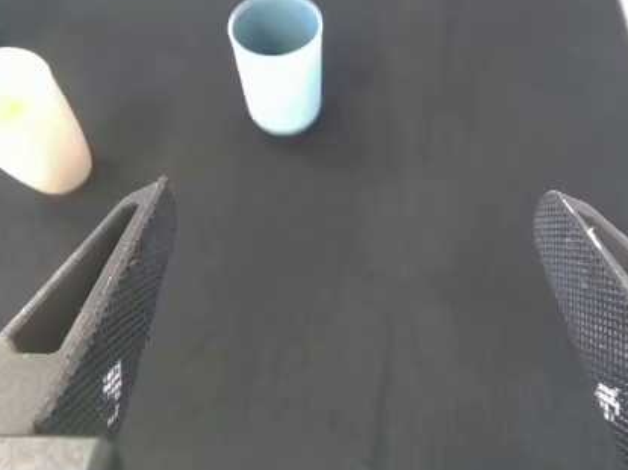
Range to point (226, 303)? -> About 14.8in
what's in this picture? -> an open gripper with textured fingers over a dark surface, with a light blue cup and a pale cream cup-like object near the top.
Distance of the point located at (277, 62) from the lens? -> About 14.0in
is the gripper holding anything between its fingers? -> no, it's empty
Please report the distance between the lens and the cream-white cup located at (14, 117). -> About 14.3in
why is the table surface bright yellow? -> the surface is actually dark grey, not yellow.
